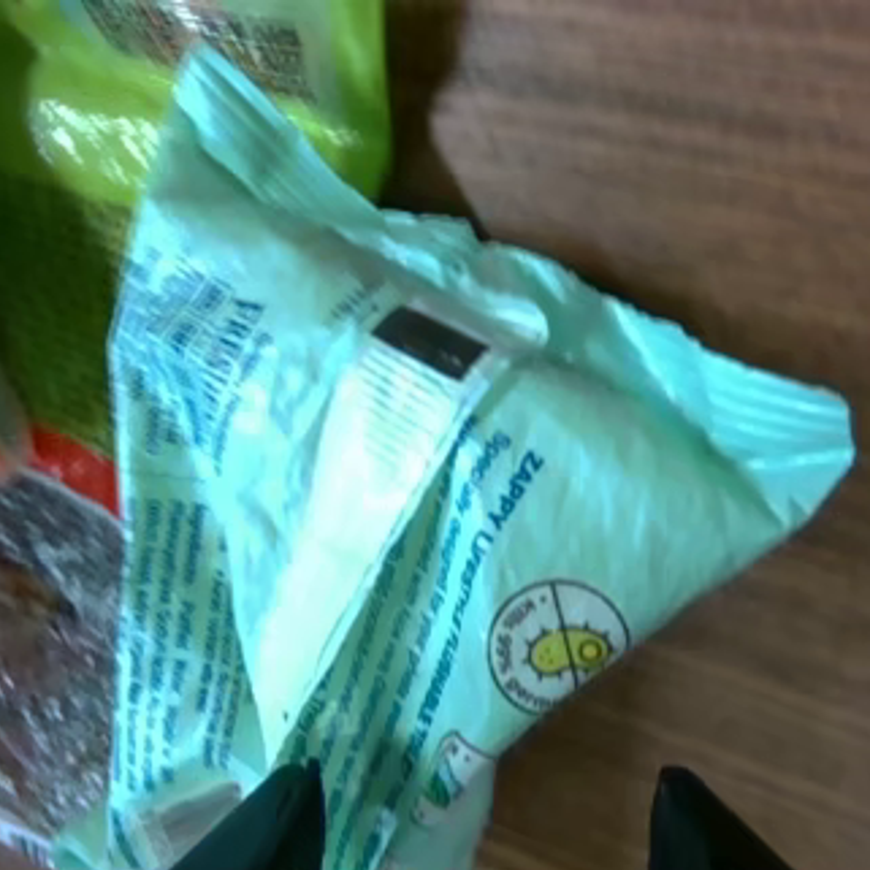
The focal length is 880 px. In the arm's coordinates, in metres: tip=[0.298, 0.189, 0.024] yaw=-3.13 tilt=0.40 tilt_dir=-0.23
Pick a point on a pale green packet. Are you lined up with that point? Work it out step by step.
Pale green packet: pixel (453, 464)
Spot straight below the gripper: (483, 808)
Error right in the image ≈ -0.005 m
Error up in the image ≈ 0.037 m
Image right, in the arm's axes = (cos(yaw), sin(yaw)) = (cos(-3.13), sin(-3.13)) = (-1.000, -0.012)
Image up, in the arm's axes = (-sin(yaw), cos(yaw)) = (0.012, -1.000)
Move = error right * image right + error up * image up = -0.005 * (-1.000, -0.012) + 0.037 * (0.012, -1.000) = (0.005, -0.037) m
Goal = tip + move = (0.298, 0.189) + (0.005, -0.037) = (0.303, 0.152) m
Distance to move = sqrt(0.005^2 + (-0.037)^2) = 0.037 m
Lined up (within 0.02 m)? 0.037 >= 0.02, so no
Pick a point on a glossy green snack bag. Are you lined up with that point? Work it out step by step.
Glossy green snack bag: pixel (20, 85)
Spot straight below the gripper: (483, 808)
Error right in the image ≈ -0.081 m
Error up in the image ≈ 0.077 m
Image right, in the arm's axes = (cos(yaw), sin(yaw)) = (cos(-3.13), sin(-3.13)) = (-1.000, -0.012)
Image up, in the arm's axes = (-sin(yaw), cos(yaw)) = (0.012, -1.000)
Move = error right * image right + error up * image up = -0.081 * (-1.000, -0.012) + 0.077 * (0.012, -1.000) = (0.082, -0.076) m
Goal = tip + move = (0.298, 0.189) + (0.082, -0.076) = (0.380, 0.113) m
Distance to move = sqrt(0.082^2 + (-0.076)^2) = 0.112 m
Lined up (within 0.02 m)? 0.112 >= 0.02, so no
